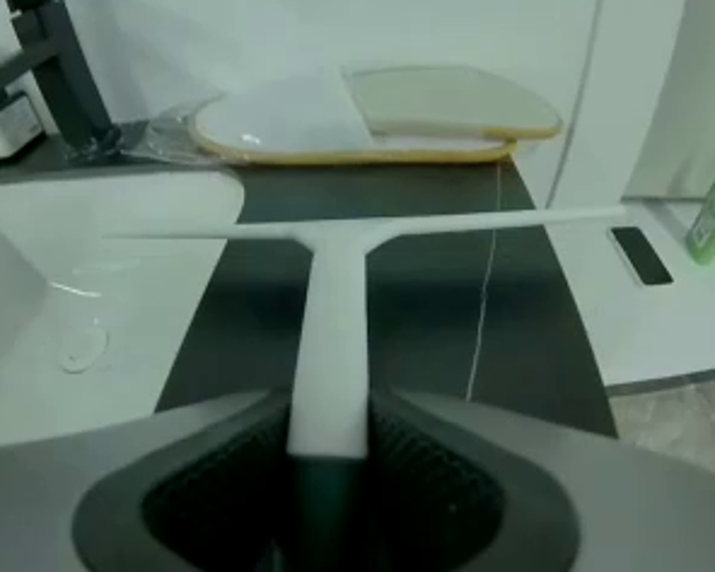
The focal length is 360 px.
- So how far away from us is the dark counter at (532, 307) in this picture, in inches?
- 7.2in
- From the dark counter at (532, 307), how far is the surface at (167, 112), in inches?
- 15.4in
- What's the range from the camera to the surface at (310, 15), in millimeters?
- 260mm
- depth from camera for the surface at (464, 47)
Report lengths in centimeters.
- 27.8cm
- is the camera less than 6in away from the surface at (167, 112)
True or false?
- false
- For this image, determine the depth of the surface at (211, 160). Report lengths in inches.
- 10.9in
